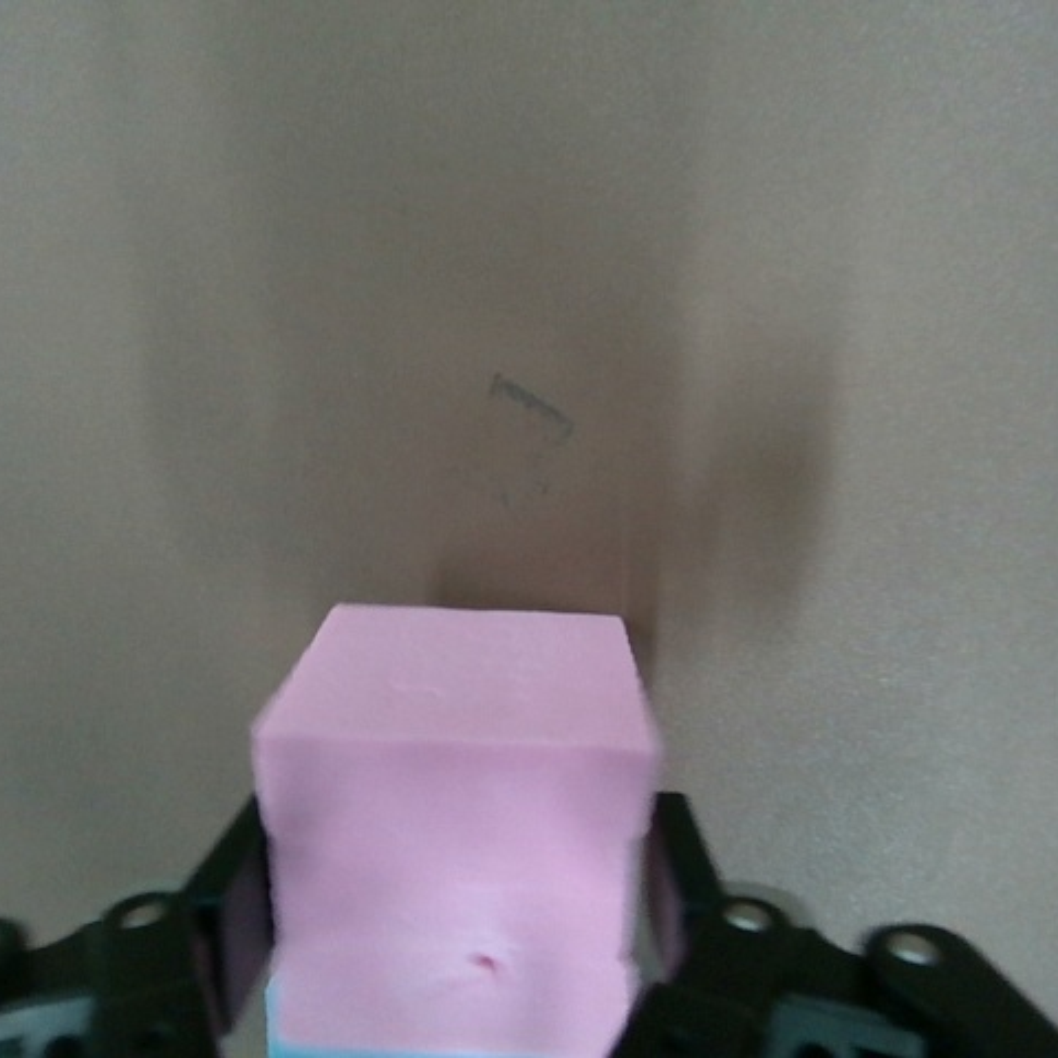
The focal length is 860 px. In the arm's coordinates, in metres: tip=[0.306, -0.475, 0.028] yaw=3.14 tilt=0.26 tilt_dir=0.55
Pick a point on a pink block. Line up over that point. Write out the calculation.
Pink block: pixel (457, 838)
Going straight down, the gripper lands at: (469, 861)
Error right in the picture ≈ 0.007 m
Error up in the picture ≈ 0.023 m
Picture right, in the arm's axes = (cos(yaw), sin(yaw)) = (cos(3.14), sin(3.14)) = (-1.000, 0.002)
Picture up, in the arm's axes = (-sin(yaw), cos(yaw)) = (-0.002, -1.000)
Move = error right * picture right + error up * picture up = 0.007 * (-1.000, 0.002) + 0.023 * (-0.002, -1.000) = (-0.007, -0.023) m
Target = tip + move = (0.306, -0.475) + (-0.007, -0.023) = (0.299, -0.498) m
Distance to move = sqrt((-0.007)^2 + (-0.023)^2) = 0.024 m
Already lined up (within 0.02 m)? 0.024 >= 0.02, so no
